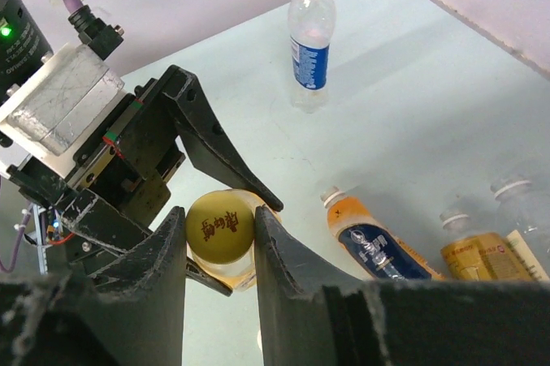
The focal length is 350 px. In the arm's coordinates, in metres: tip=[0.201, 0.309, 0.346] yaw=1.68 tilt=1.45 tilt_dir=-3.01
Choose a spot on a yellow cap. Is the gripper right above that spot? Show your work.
Yellow cap: at (218, 224)
Where the gripper would land: (221, 213)
Gap right in the picture ≈ 0.002 m
Gap up in the picture ≈ -0.010 m
Picture right, in the arm's axes = (cos(yaw), sin(yaw)) = (cos(1.68), sin(1.68)) = (-0.109, 0.994)
Picture up, in the arm's axes = (-sin(yaw), cos(yaw)) = (-0.994, -0.109)
Move = gap right × picture right + gap up × picture up = 0.002 × (-0.109, 0.994) + (-0.010) × (-0.994, -0.109) = (0.010, 0.003) m
Target = tip + move = (0.201, 0.309) + (0.010, 0.003) = (0.211, 0.312) m
Distance to move = √(0.010² + 0.003²) = 0.010 m
Lined up (within 0.02 m)? 0.010 < 0.02, so yes
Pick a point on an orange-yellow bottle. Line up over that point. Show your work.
Orange-yellow bottle: at (378, 251)
Where the gripper would land: (221, 213)
Gap right in the picture ≈ 0.127 m
Gap up in the picture ≈ 0.072 m, after correcting for the viewing angle (in raw pixels, the point is below the landing spot)
Picture right, in the arm's axes = (cos(yaw), sin(yaw)) = (cos(1.68), sin(1.68)) = (-0.109, 0.994)
Picture up, in the arm's axes = (-sin(yaw), cos(yaw)) = (-0.994, -0.109)
Move = gap right × picture right + gap up × picture up = 0.127 × (-0.109, 0.994) + 0.072 × (-0.994, -0.109) = (-0.085, 0.118) m
Target = tip + move = (0.201, 0.309) + (-0.085, 0.118) = (0.116, 0.427) m
Distance to move = √((-0.085)² + 0.118²) = 0.145 m
Lined up to begin with (within 0.02 m)? 0.145 ≥ 0.02, so no
